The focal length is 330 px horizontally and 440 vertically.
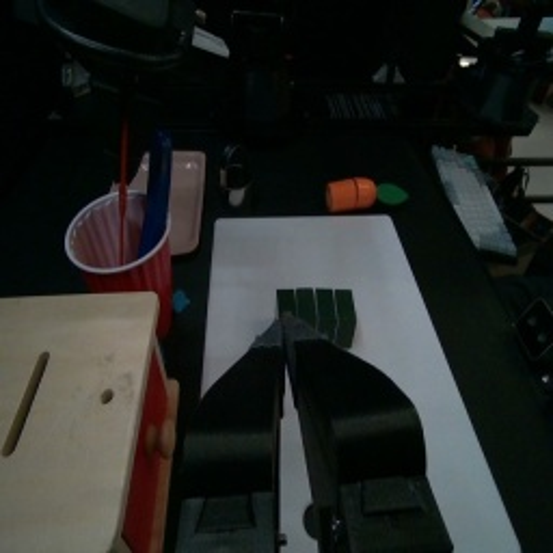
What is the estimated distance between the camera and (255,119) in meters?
0.62

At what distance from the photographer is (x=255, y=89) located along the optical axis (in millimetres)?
600
